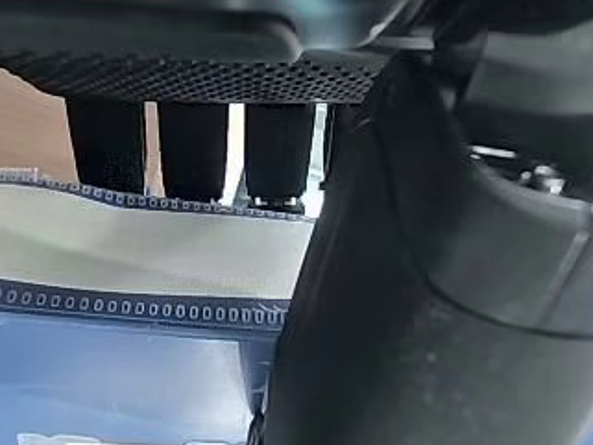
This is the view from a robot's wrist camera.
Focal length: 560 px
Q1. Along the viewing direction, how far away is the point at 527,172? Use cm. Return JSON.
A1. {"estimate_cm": 6.6}

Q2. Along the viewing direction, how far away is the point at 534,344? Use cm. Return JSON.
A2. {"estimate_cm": 6.4}

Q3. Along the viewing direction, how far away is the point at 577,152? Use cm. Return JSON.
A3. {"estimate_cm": 6.5}

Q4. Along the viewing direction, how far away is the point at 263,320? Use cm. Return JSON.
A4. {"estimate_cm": 10.1}

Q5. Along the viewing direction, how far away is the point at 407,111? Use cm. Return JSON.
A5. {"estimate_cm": 6.3}

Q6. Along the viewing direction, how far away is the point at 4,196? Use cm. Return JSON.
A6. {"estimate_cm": 10.8}

